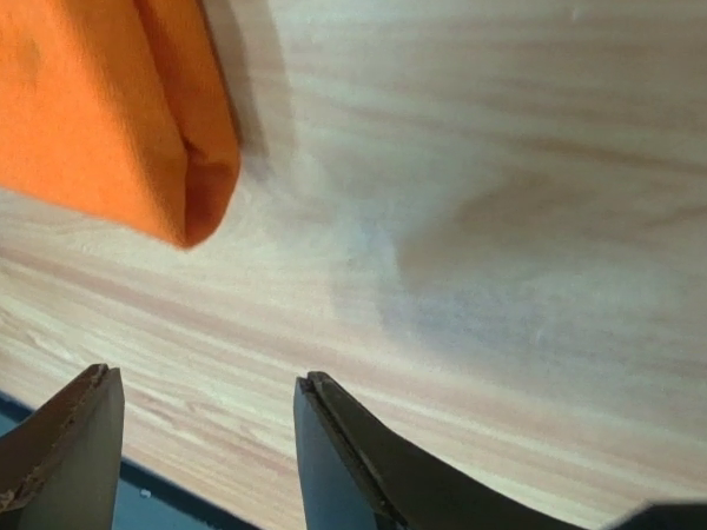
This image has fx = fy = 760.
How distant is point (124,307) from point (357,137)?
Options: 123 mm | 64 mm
123 mm
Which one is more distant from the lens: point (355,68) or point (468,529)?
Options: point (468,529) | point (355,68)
point (355,68)
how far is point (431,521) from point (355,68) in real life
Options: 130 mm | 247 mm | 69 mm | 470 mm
69 mm
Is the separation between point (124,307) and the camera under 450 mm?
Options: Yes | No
Yes
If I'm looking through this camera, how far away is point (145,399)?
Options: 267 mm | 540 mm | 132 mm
267 mm
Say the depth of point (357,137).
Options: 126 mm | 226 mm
126 mm
